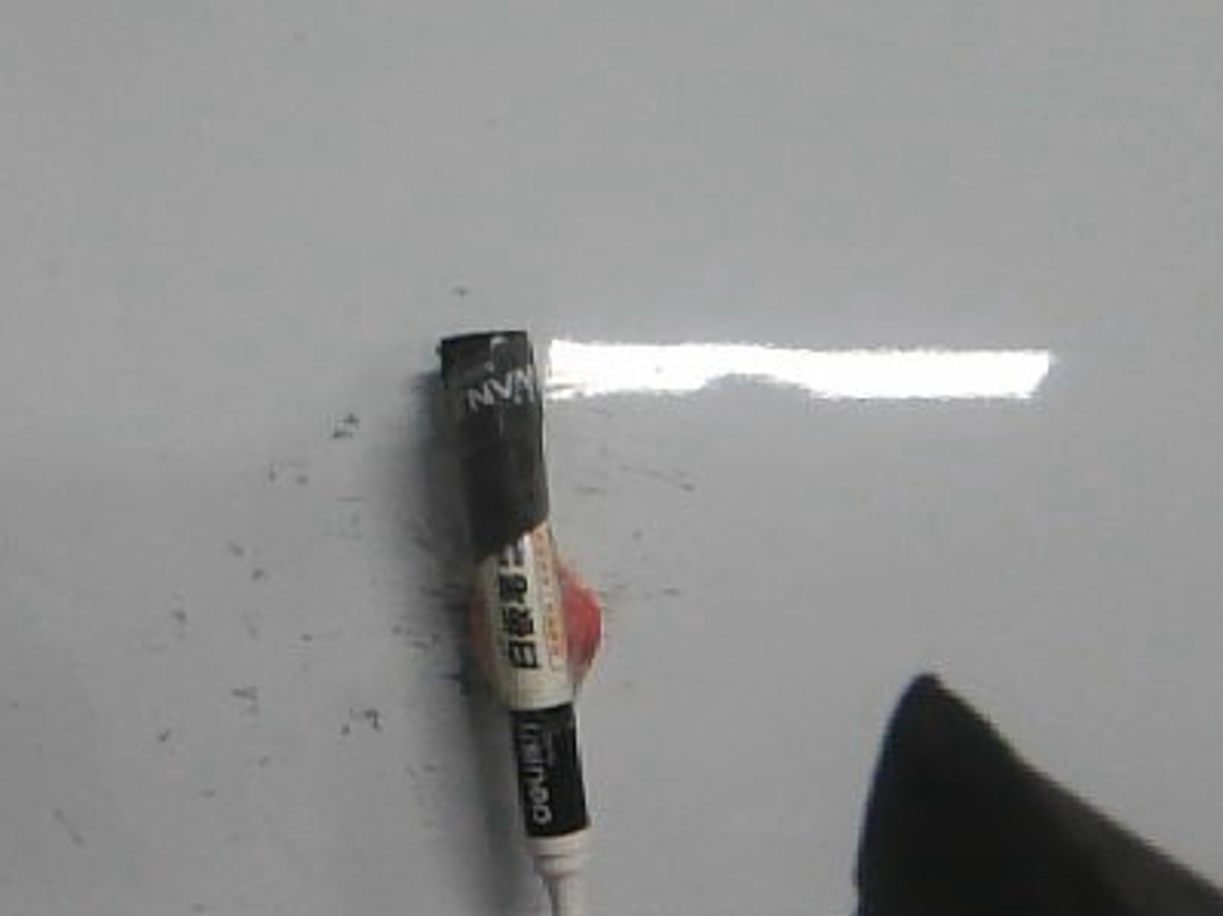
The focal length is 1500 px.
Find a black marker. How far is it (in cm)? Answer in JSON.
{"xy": [488, 369], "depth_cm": 31.7}
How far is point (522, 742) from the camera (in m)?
0.323
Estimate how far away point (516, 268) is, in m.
0.344
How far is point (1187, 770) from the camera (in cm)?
34.8
